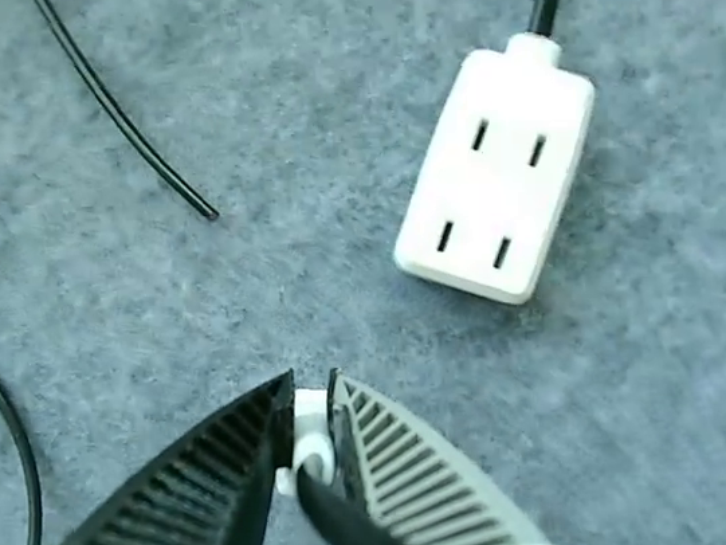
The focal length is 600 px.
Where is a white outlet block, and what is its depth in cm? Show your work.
Position in the image: (493, 175)
Endpoints: (459, 287), (543, 36)
Span in the image = √((543 − 459)² + (287 − 36)²) = 265 px
Real span ≈ 5.6 cm
Distance = focal length × real span ÷ span in the image = 600 × 5.6 ÷ 265 = 12.7 cm
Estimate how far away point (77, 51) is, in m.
0.165
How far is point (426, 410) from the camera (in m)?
0.149
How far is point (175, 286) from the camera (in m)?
0.164
